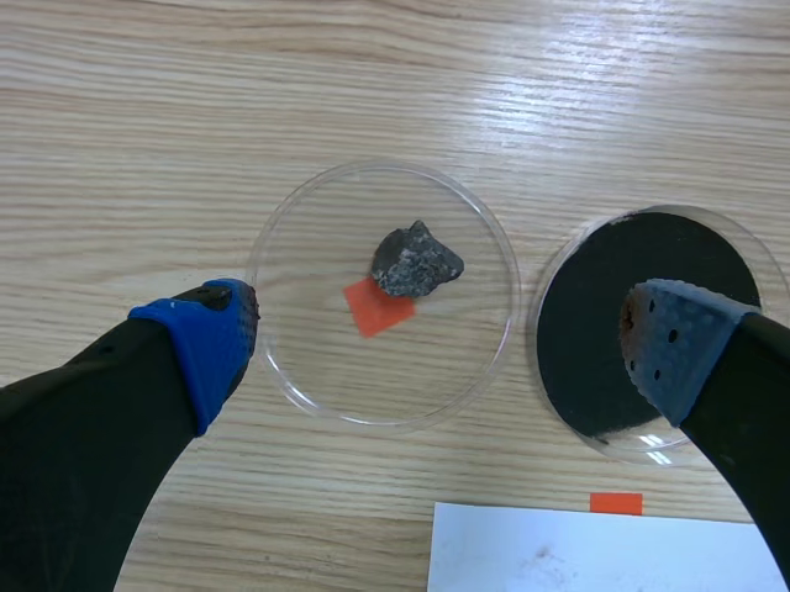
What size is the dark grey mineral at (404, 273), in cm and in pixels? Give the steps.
Real size ≈ 2.6 cm
Edge pixels: (386, 292), (438, 241)
Size in the image = √((438 - 386)² + (292 - 241)²) = 73 px
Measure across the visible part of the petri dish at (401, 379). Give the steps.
Real size ≈ 9.9 cm
Edge pixels: (368, 162), (401, 430)
Size in the image = √((401 - 368)² + (430 - 162)²) = 270 px
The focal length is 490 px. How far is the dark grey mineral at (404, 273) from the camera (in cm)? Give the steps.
Depth = focal length · real size / size in the image = 490 · 2.6 / 73 = 17.5 cm
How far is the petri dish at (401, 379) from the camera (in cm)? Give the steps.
Depth = focal length · real size / size in the image = 490 · 9.9 / 270 = 18.0 cm
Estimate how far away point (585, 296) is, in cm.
17.5
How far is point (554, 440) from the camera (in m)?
0.18
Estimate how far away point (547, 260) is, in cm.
17.7
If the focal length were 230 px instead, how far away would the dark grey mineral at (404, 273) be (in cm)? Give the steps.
Depth = focal length · real size / size in the image = 230 · 2.6 / 73 = 8.2 cm
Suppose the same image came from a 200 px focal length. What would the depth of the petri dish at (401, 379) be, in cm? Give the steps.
Depth = focal length · real size / size in the image = 200 · 9.9 / 270 = 7.3 cm
